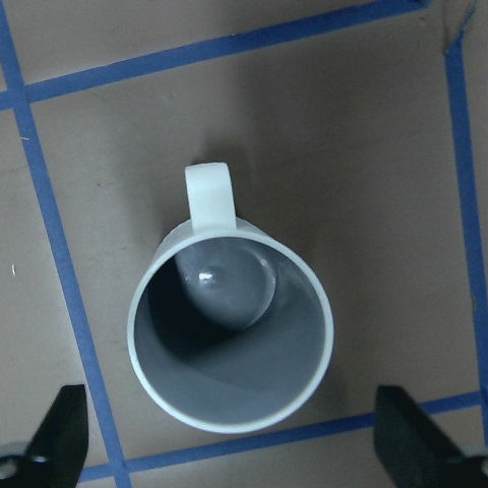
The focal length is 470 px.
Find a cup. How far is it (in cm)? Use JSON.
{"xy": [230, 325], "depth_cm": 28.4}
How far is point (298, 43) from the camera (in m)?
0.257
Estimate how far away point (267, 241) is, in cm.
19.1
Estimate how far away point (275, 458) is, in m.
0.305
